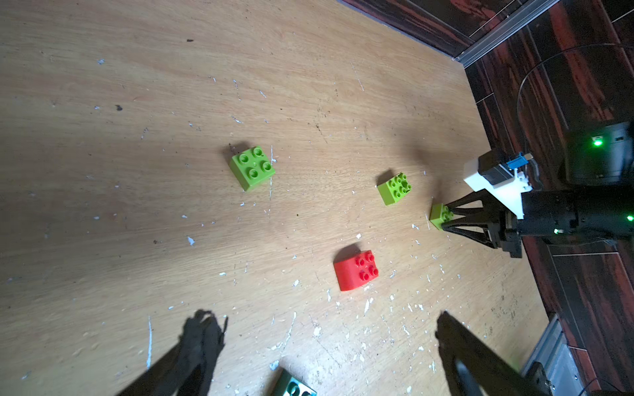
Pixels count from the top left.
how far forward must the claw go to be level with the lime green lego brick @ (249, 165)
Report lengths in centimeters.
15.0 centimeters
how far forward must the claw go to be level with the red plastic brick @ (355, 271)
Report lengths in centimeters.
13.3 centimeters
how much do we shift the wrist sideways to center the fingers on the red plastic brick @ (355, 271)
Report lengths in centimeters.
3.6 centimeters right
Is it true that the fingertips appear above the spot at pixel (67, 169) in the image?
No
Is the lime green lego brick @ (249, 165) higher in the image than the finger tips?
Yes
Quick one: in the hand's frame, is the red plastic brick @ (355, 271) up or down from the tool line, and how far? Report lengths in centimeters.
9.7 centimeters down
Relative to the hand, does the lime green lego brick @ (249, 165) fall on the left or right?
Left
